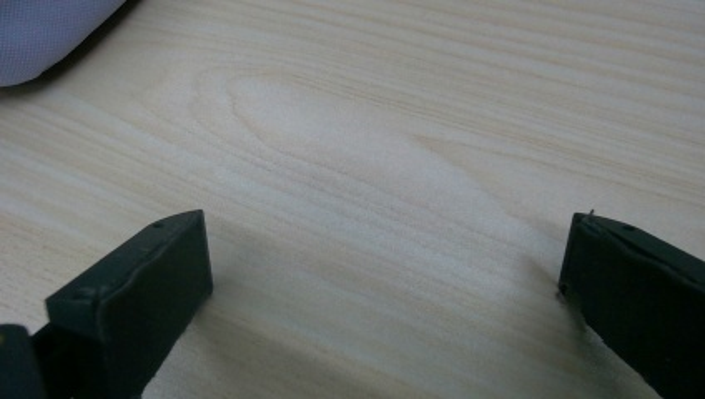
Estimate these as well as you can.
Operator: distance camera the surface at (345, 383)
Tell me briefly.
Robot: Depth: 8.8 cm.
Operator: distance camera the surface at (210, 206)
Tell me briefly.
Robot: Depth: 11.0 cm.
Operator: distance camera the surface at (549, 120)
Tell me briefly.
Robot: Depth: 12.3 cm.
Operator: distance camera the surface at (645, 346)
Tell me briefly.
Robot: Depth: 6.5 cm.
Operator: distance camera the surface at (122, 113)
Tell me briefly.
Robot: Depth: 12.6 cm.
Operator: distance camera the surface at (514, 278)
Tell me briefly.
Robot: Depth: 9.9 cm.
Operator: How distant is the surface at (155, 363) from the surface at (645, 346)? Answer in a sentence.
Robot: I get 8.8 cm.
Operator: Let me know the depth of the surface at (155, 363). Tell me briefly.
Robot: Somewhere near 6.3 cm.
